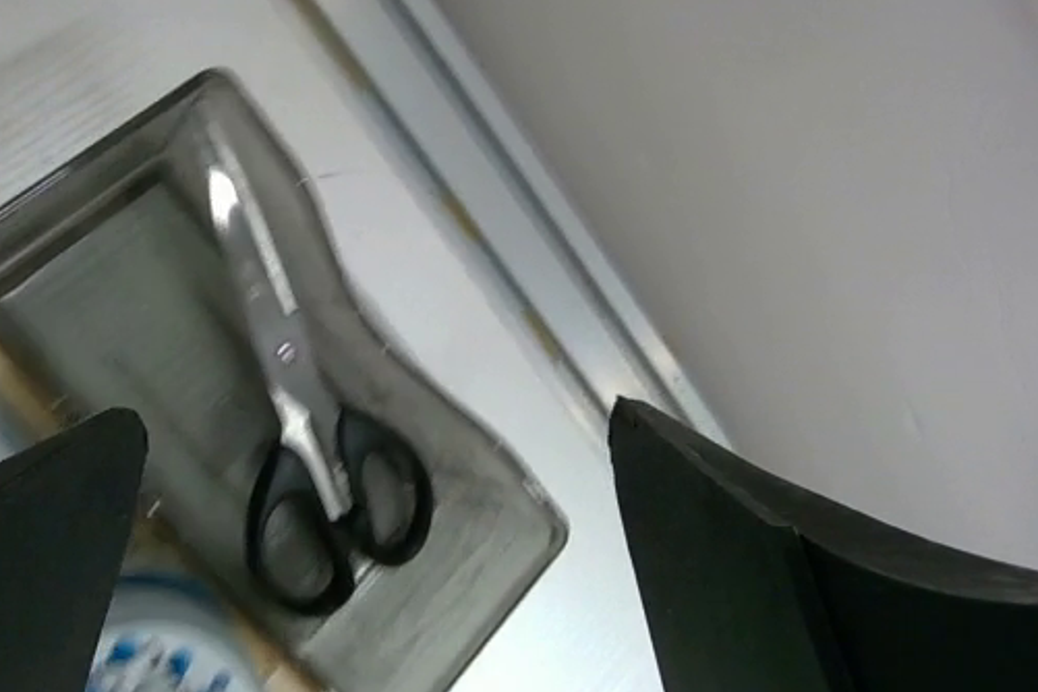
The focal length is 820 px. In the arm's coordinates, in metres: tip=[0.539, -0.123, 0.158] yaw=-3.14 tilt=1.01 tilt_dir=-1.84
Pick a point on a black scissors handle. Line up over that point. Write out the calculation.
Black scissors handle: at (388, 529)
Where the gripper would land: (237, 406)
Gap right in the image ≈ 0.049 m
Gap up in the image ≈ -0.041 m
Image right, in the arm's axes = (cos(yaw), sin(yaw)) = (cos(-3.14), sin(-3.14)) = (-1.000, -0.002)
Image up, in the arm's axes = (-sin(yaw), cos(yaw)) = (0.002, -1.000)
Move = gap right × image right + gap up × image up = 0.049 × (-1.000, -0.002) + (-0.041) × (0.002, -1.000) = (-0.049, 0.041) m
New position = tip + move = (0.539, -0.123) + (-0.049, 0.041) = (0.490, -0.082) m
Length of the move = √((-0.049)² + 0.041²) = 0.064 m
Lined up before moving (within 0.02 m)? 0.064 ≥ 0.02, so no
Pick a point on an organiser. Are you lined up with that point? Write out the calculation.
Organiser: at (98, 278)
Where the gripper would land: (237, 406)
Gap right in the image ≈ -0.044 m
Gap up in the image ≈ 0.040 m
Image right, in the arm's axes = (cos(yaw), sin(yaw)) = (cos(-3.14), sin(-3.14)) = (-1.000, -0.002)
Image up, in the arm's axes = (-sin(yaw), cos(yaw)) = (0.002, -1.000)
Move = gap right × image right + gap up × image up = -0.044 × (-1.000, -0.002) + 0.040 × (0.002, -1.000) = (0.044, -0.040) m
New position = tip + move = (0.539, -0.123) + (0.044, -0.040) = (0.583, -0.163) m
Length of the move = √(0.044² + (-0.040)²) = 0.059 m
Lined up (within 0.02 m)? 0.059 ≥ 0.02, so no
